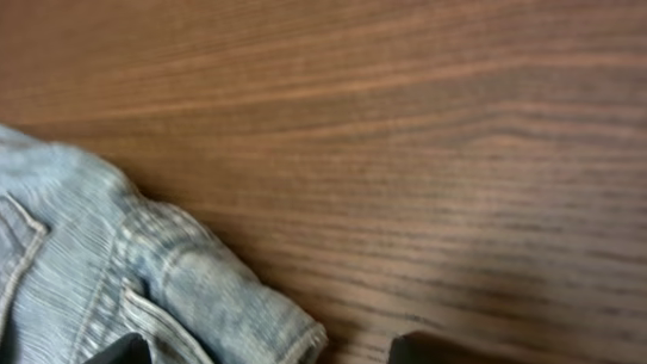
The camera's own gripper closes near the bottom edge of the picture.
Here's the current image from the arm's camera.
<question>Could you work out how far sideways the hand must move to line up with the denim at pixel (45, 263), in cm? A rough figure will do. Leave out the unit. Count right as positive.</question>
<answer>-8</answer>
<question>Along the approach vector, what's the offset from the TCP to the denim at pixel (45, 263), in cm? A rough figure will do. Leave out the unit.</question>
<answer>4</answer>
